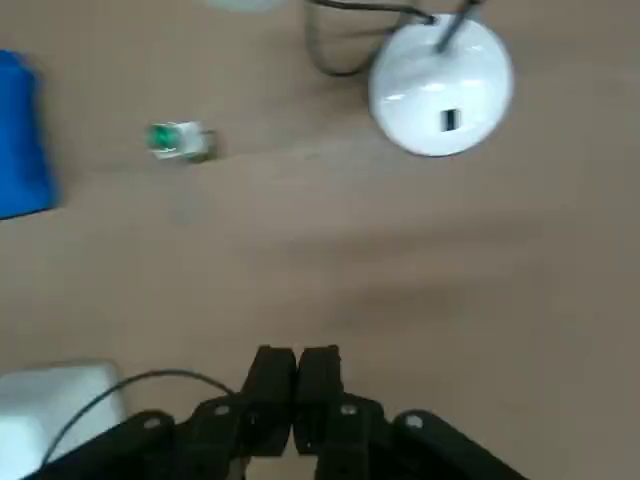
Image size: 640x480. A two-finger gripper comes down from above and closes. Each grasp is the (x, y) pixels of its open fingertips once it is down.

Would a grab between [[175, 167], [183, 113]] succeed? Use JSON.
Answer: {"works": true}

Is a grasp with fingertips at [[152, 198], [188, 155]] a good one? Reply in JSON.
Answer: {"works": false, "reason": "finger_hits_object"}

